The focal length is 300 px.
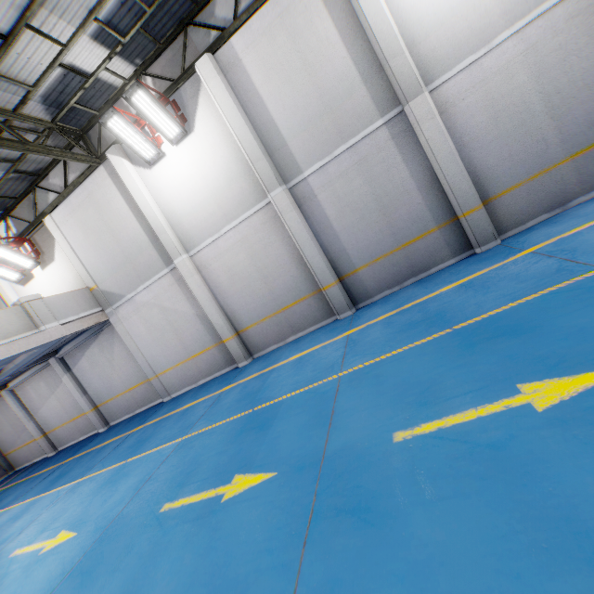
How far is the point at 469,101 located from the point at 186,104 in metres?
7.40

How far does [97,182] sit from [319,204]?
24.5 ft

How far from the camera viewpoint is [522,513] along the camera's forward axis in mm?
1927

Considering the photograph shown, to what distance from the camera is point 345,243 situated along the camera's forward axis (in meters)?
8.39

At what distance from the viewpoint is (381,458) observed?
299cm

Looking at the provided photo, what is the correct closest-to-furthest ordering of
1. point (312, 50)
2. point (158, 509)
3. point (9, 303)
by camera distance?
1. point (158, 509)
2. point (312, 50)
3. point (9, 303)

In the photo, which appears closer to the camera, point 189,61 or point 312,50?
point 312,50

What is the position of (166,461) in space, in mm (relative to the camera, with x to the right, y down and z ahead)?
(-2605, 3291, 5934)

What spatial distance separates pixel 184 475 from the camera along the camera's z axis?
16.3 feet

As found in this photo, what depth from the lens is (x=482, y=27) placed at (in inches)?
256

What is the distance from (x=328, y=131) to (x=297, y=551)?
27.5 ft

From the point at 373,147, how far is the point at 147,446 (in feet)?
31.3

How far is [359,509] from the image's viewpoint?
2.60 m

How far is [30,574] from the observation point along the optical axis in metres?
4.71

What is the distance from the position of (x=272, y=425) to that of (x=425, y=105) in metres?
7.69

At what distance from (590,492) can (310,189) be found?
7.79m

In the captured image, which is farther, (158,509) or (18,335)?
(18,335)

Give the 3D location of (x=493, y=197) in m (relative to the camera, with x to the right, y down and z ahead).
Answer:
(4.80, -2.44, 7.26)

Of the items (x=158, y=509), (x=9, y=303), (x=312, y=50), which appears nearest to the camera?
(x=158, y=509)

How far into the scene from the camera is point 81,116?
9016 mm

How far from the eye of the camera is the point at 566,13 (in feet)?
20.1

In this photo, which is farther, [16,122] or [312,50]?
[16,122]

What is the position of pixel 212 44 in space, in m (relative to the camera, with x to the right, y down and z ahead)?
(-2.25, -6.70, 7.86)
